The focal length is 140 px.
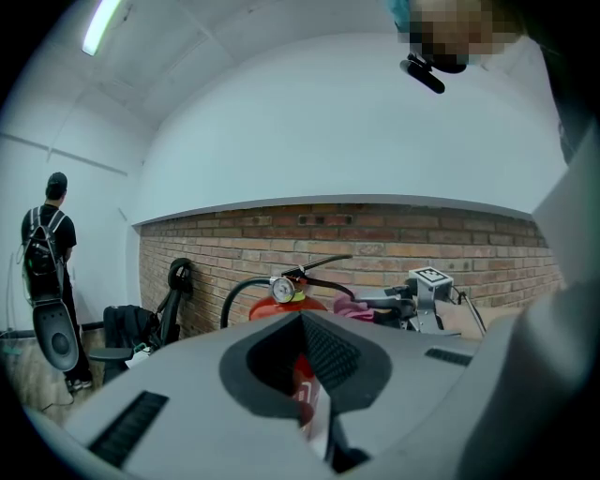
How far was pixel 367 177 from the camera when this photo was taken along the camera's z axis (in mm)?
407

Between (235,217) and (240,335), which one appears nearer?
(240,335)

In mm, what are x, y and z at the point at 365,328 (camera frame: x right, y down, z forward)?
(41, 55, 76)

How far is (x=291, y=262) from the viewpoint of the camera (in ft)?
2.050

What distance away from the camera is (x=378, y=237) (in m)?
0.522

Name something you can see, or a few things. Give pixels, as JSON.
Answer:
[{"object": "backpack", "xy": [45, 248]}]

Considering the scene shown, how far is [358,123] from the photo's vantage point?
0.413 meters

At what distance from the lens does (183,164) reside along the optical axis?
2.495 ft

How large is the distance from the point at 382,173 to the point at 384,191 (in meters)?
0.061

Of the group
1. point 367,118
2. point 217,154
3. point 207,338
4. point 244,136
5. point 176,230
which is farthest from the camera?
point 176,230

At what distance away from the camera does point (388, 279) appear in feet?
1.627

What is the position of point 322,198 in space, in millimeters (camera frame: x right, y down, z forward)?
(77, -151, 484)

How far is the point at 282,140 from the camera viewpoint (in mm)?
505

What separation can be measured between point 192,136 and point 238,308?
4.130 feet

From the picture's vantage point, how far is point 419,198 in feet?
1.228

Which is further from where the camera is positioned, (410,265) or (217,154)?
(217,154)

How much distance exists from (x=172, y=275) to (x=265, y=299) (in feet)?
2.358

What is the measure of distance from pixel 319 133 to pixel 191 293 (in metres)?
1.209
